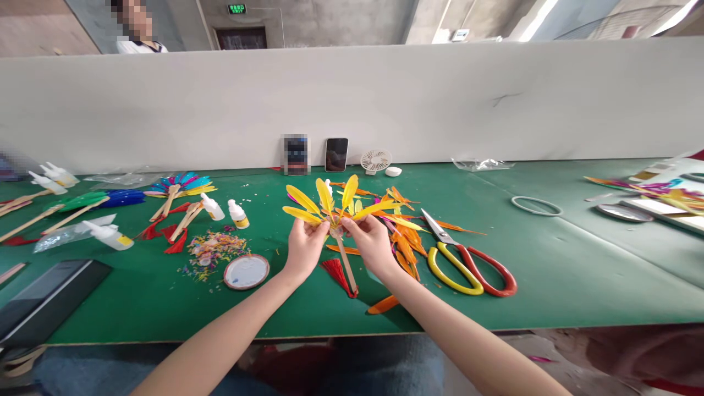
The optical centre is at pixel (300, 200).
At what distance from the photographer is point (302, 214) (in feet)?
0.965

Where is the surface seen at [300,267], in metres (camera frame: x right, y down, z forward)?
(0.000, 0.122, 0.242)

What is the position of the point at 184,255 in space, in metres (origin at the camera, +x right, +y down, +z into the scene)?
(-0.229, 0.144, 0.350)

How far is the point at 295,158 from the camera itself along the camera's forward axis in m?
0.613

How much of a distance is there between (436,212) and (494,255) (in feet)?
0.487

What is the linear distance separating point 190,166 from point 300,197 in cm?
57.1

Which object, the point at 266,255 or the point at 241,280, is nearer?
the point at 241,280

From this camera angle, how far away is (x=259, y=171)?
2.219 ft

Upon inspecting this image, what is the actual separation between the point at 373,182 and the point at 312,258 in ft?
1.450

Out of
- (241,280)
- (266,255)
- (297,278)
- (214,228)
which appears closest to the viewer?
(297,278)

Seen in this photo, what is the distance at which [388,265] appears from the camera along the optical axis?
0.234m

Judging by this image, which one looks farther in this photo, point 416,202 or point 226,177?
point 226,177

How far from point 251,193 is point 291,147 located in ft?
0.821

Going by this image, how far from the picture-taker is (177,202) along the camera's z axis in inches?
20.37

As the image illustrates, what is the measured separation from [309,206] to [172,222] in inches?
14.25

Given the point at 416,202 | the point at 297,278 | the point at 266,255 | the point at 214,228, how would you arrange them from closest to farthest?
the point at 297,278 < the point at 266,255 < the point at 214,228 < the point at 416,202

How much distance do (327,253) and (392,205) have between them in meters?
0.250

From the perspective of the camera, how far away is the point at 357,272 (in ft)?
0.993

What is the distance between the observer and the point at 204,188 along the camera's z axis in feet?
1.861

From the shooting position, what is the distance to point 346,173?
0.643 metres

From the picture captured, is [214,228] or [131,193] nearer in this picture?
[214,228]

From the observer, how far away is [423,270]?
30.5 centimetres

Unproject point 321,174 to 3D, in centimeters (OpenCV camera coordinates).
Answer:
(7.5, -12.1, 63.1)
